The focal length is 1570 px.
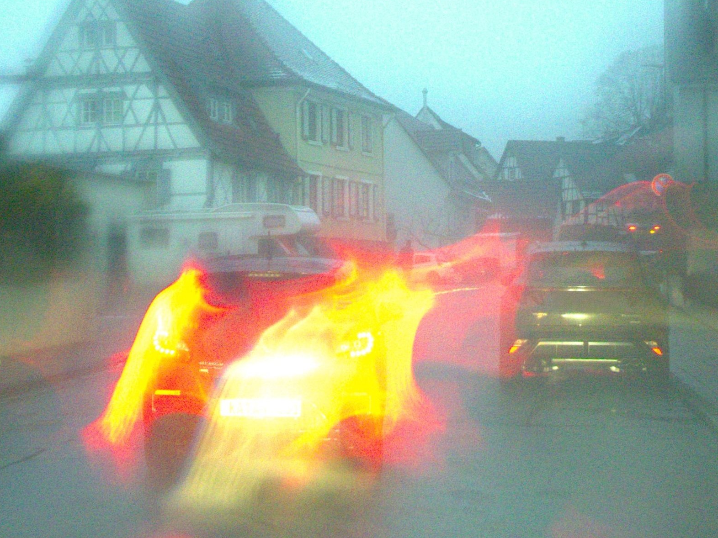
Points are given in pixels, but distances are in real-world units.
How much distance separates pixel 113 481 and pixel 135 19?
43.5 meters

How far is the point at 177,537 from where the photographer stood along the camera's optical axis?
9532 mm

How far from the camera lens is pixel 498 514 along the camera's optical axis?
30.1ft

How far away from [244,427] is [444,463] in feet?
7.46

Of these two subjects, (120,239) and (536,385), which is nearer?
(536,385)

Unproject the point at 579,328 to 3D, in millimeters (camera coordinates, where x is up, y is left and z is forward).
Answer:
(-625, -2351, 16732)

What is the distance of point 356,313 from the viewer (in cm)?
969

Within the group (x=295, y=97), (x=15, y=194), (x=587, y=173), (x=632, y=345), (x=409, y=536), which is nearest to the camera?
(x=409, y=536)

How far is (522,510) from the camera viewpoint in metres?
9.46

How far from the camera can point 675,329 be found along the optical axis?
55.4ft

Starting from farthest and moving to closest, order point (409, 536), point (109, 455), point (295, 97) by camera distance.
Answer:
1. point (295, 97)
2. point (109, 455)
3. point (409, 536)

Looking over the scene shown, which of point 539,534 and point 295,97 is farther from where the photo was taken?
point 295,97

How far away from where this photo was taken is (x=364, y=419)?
962 centimetres

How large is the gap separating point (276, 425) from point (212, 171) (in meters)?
41.7

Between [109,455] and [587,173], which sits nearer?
[109,455]

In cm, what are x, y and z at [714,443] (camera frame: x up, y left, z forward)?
(-139, -285, 1258)

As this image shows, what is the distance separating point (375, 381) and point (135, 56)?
43204 mm

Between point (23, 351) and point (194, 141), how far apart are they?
30014mm

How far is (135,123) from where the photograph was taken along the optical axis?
51430mm

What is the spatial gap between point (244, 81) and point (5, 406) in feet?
130

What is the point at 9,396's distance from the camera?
16.2 meters

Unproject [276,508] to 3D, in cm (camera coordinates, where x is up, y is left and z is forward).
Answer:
(-143, 50, 945)

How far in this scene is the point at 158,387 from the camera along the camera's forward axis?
9.64 m
